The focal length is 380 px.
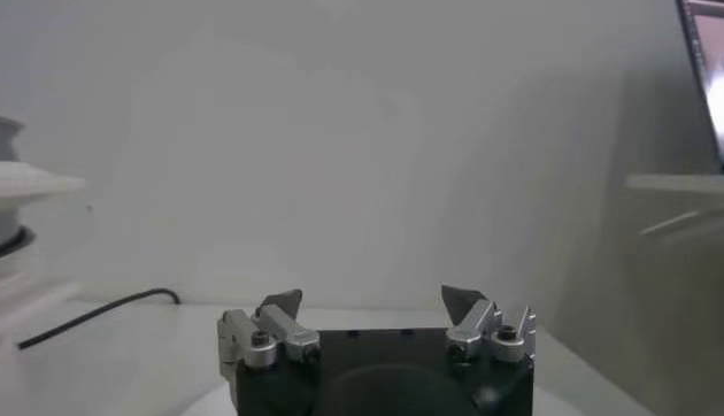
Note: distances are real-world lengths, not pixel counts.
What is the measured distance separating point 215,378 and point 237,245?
0.737 ft

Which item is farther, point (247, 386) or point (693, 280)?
point (693, 280)

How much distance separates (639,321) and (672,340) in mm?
73

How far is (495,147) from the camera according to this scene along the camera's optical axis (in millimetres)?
569

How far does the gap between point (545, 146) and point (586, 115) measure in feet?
0.266

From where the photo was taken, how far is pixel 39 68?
1.652ft

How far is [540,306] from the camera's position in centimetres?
60.0

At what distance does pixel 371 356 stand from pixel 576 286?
57.4 centimetres

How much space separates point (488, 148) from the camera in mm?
569

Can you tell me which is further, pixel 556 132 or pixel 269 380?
pixel 556 132

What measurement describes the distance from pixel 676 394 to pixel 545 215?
0.406 metres

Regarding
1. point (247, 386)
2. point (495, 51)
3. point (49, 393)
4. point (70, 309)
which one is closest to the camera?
point (247, 386)

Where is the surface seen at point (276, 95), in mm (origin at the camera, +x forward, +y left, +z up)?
(535, 120, 157)

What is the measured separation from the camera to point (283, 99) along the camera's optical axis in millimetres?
536

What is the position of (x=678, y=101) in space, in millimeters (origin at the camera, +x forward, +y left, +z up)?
(591, -499, 167)

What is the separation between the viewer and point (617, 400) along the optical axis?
1.156 ft

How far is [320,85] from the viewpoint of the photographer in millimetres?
539

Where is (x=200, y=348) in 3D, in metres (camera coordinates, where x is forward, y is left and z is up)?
(0.410, 0.177, -0.154)

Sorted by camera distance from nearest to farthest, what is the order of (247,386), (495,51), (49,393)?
(247,386), (49,393), (495,51)

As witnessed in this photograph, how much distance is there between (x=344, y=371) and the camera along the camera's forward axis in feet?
0.445

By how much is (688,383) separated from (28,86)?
1.117 metres

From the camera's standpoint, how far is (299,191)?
1.800ft

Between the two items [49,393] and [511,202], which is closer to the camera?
[49,393]
